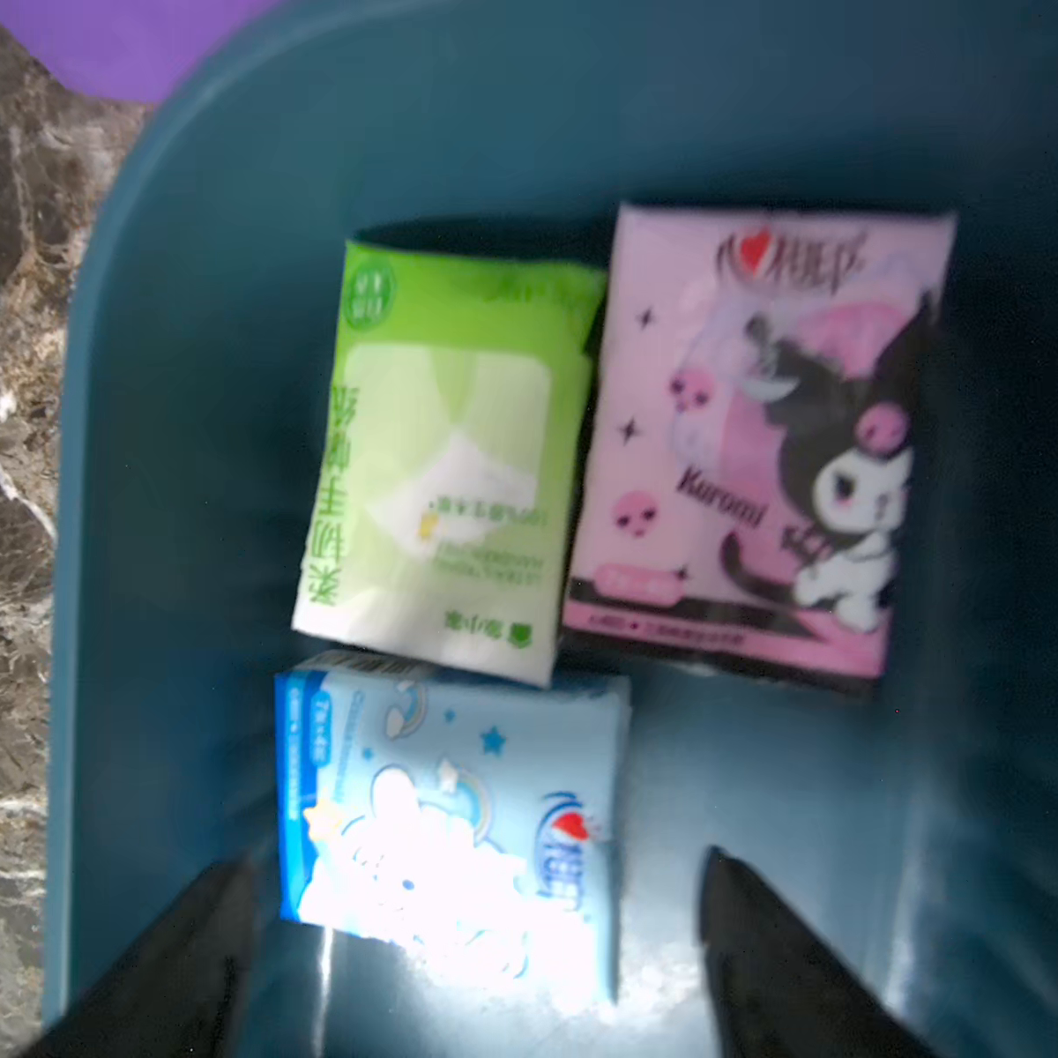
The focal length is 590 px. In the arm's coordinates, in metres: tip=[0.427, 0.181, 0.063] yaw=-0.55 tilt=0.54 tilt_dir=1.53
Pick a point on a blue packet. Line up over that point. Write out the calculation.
Blue packet: pixel (457, 759)
Where the gripper would land: (500, 827)
Error right in the image ≈ -0.009 m
Error up in the image ≈ 0.012 m
Image right, in the arm's axes = (cos(yaw), sin(yaw)) = (cos(-0.55), sin(-0.55)) = (0.853, -0.523)
Image up, in the arm's axes = (-sin(yaw), cos(yaw)) = (0.523, 0.853)
Move = error right × image right + error up × image up = -0.009 × (0.853, -0.523) + 0.012 × (0.523, 0.853) = (-0.001, 0.015) m
Target = tip + move = (0.427, 0.181) + (-0.001, 0.015) = (0.426, 0.196) m
Length of the move = √((-0.001)² + 0.015²) = 0.015 m
Lined up before moving (within 0.02 m)? 0.015 < 0.02, so yes
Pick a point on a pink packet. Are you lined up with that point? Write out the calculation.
Pink packet: pixel (748, 439)
Where the gripper would land: (500, 827)
Error right in the image ≈ 0.041 m
Error up in the image ≈ 0.066 m
Image right, in the arm's axes = (cos(yaw), sin(yaw)) = (cos(-0.55), sin(-0.55)) = (0.853, -0.523)
Image up, in the arm's axes = (-sin(yaw), cos(yaw)) = (0.523, 0.853)
Move = error right × image right + error up × image up = 0.041 × (0.853, -0.523) + 0.066 × (0.523, 0.853) = (0.069, 0.035) m
Target = tip + move = (0.427, 0.181) + (0.069, 0.035) = (0.496, 0.216) m
Length of the move = √(0.069² + 0.035²) = 0.077 m
Lined up (within 0.02 m)? 0.077 ≥ 0.02, so no
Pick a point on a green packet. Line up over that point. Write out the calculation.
Green packet: pixel (447, 458)
Where the gripper would land: (500, 827)
Error right in the image ≈ -0.008 m
Error up in the image ≈ 0.064 m
Image right, in the arm's axes = (cos(yaw), sin(yaw)) = (cos(-0.55), sin(-0.55)) = (0.853, -0.523)
Image up, in the arm's axes = (-sin(yaw), cos(yaw)) = (0.523, 0.853)
Move = error right × image right + error up × image up = -0.008 × (0.853, -0.523) + 0.064 × (0.523, 0.853) = (0.027, 0.059) m
Target = tip + move = (0.427, 0.181) + (0.027, 0.059) = (0.454, 0.240) m
Length of the move = √(0.027² + 0.059²) = 0.065 m
Lined up before moving (within 0.02 m)? 0.065 ≥ 0.02, so no
